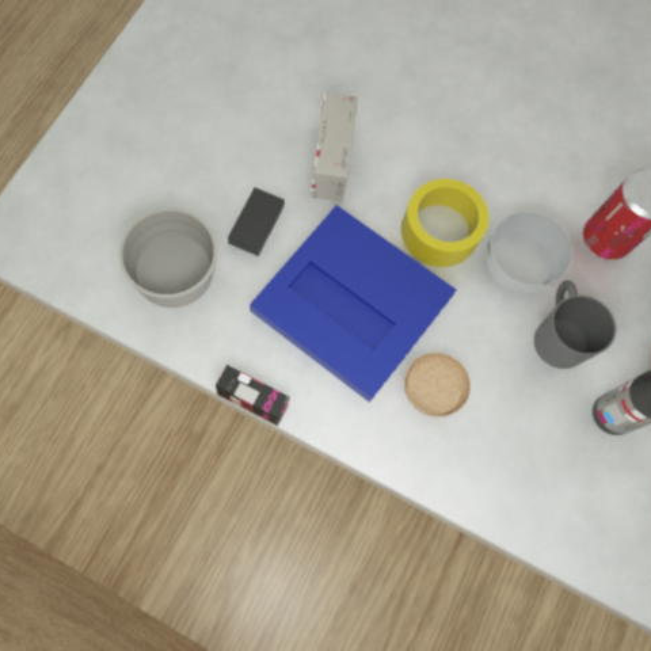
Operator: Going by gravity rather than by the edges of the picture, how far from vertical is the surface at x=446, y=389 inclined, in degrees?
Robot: 90°.
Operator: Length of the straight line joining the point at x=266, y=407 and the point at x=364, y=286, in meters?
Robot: 0.20 metres.
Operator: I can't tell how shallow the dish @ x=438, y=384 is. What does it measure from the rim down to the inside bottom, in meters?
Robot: 0.02 metres.
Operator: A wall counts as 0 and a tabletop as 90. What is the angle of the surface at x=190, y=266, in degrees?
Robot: 90°.
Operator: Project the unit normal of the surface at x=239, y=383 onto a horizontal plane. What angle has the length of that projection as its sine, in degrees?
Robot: 0°.
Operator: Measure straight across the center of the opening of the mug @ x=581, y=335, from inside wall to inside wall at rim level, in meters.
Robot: 0.07 metres.
